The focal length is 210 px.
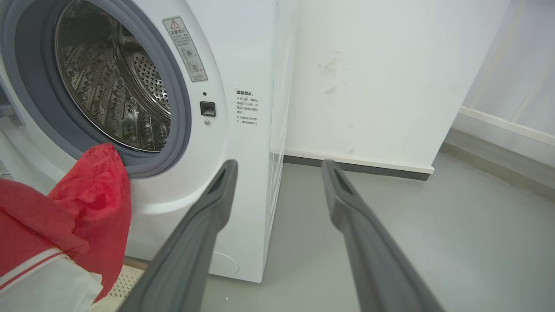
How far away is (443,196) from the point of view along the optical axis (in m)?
0.900

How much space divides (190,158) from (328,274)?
0.503 meters

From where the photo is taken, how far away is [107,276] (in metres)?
0.348

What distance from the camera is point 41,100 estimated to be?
0.381 metres

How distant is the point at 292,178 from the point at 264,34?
2.514ft

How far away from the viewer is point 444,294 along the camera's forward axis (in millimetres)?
557

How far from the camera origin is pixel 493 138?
3.863 ft

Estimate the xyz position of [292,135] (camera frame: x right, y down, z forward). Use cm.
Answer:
(7.3, -7.9, 95.9)

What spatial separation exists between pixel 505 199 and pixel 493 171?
20.3 centimetres

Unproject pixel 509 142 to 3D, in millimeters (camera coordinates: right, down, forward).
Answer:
(1305, -58, 1127)

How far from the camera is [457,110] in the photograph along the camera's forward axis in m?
0.793

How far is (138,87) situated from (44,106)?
0.340 meters

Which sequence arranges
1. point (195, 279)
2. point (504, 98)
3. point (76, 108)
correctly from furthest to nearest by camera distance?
point (504, 98) > point (76, 108) > point (195, 279)

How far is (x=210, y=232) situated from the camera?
7.6 centimetres

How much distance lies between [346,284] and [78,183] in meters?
0.665

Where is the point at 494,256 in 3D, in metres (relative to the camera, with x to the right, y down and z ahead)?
(0.721, 0.341, 0.658)

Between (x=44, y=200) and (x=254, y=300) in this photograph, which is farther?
(x=254, y=300)

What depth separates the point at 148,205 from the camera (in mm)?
452

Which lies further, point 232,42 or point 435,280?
point 435,280

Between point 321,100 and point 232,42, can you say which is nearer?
point 232,42

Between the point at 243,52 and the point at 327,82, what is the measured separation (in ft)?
2.075

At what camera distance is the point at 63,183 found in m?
0.369

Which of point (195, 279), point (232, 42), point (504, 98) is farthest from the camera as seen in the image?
point (504, 98)
